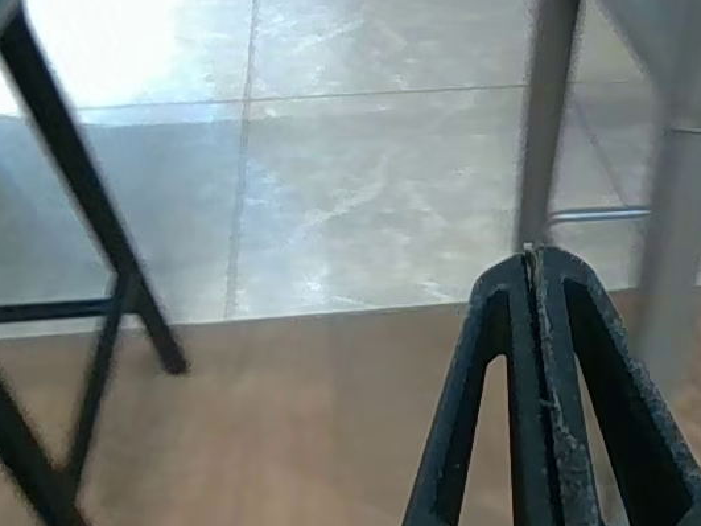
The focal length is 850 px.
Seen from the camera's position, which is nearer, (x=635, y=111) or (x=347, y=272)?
(x=347, y=272)

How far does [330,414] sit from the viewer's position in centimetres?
103.0

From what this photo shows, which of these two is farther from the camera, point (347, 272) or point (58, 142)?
point (347, 272)

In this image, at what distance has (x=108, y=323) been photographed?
898mm

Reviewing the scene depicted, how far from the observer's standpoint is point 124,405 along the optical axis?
1.07 metres

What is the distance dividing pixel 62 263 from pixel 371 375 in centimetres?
50.5

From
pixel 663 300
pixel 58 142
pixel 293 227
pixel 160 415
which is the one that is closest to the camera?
pixel 663 300

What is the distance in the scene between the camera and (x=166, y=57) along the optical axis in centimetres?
178.4

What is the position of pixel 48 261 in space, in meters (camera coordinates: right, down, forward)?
(-0.429, 0.000, 1.295)

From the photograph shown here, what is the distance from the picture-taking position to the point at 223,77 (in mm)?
1705

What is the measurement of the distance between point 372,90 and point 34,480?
111.6 centimetres

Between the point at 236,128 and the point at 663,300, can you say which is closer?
the point at 663,300

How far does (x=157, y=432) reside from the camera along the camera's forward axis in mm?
1031

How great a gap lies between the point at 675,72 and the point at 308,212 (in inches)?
35.92

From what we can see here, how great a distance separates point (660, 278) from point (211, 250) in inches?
33.37

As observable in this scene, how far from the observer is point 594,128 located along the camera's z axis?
4.901ft

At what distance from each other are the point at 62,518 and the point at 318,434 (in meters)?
0.36

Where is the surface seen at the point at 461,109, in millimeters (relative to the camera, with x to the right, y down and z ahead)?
(209, -283, 1575)

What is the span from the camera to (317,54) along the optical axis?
1760 millimetres

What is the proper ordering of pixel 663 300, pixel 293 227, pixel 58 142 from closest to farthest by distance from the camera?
pixel 663 300 → pixel 58 142 → pixel 293 227

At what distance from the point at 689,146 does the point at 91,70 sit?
1.46m

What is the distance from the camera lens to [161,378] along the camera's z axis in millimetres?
1099

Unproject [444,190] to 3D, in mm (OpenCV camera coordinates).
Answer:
(155, -115, 1374)
